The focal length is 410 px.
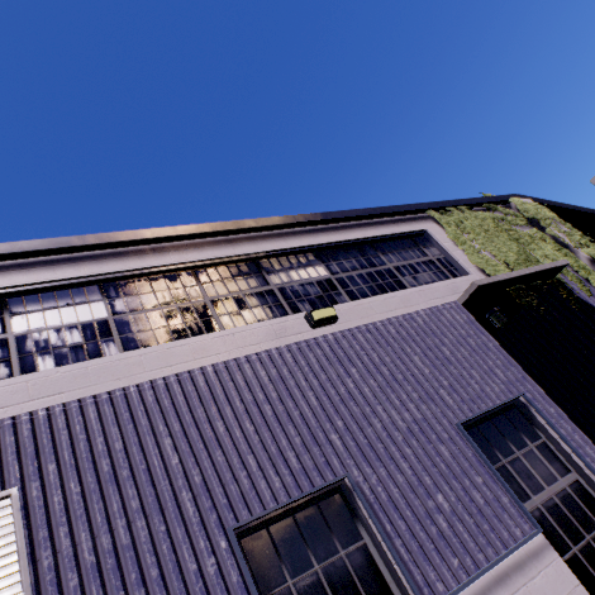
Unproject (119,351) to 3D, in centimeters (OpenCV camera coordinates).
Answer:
(-238, 72, 516)

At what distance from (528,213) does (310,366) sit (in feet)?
27.4

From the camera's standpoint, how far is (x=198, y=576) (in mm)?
3548

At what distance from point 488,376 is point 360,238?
3534 millimetres

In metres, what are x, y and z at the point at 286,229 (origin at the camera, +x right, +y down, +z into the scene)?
(-0.24, -1.27, 7.94)

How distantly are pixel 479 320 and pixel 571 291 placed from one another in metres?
1.95

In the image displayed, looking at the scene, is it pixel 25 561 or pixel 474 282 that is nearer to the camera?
pixel 25 561

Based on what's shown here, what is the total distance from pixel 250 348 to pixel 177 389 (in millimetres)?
1205

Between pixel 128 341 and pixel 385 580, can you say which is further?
pixel 128 341

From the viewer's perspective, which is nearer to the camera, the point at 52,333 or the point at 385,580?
the point at 385,580

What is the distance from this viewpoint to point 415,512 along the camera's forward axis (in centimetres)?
467

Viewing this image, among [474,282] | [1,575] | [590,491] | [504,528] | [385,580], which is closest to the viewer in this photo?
[1,575]

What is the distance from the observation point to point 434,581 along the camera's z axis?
4.18 m

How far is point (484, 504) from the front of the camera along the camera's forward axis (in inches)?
197

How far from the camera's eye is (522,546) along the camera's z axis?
4.72 meters

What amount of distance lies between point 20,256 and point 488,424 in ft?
23.8

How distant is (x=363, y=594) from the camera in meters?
4.02

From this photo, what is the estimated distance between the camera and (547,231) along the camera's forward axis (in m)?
10.6

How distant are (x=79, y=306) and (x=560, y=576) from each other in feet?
22.5

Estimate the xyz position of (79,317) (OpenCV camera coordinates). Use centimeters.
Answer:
(-303, 28, 535)

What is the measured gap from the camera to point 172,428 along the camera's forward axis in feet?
14.7

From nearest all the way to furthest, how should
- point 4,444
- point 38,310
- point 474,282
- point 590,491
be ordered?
point 4,444 < point 38,310 < point 590,491 < point 474,282

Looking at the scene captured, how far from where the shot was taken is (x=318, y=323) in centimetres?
625
